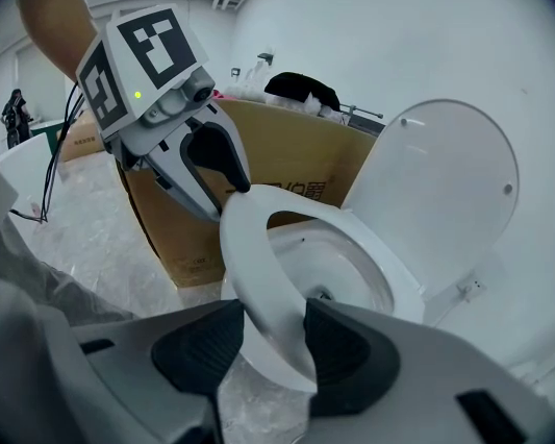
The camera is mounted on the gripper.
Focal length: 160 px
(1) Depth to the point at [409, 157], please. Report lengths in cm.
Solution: 29.6
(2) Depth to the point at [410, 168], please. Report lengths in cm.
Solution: 29.8
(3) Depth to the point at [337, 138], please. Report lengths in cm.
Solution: 41.9
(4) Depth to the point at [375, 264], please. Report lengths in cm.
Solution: 35.9
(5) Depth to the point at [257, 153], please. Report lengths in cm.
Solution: 35.6
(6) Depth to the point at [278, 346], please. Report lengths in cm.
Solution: 9.1
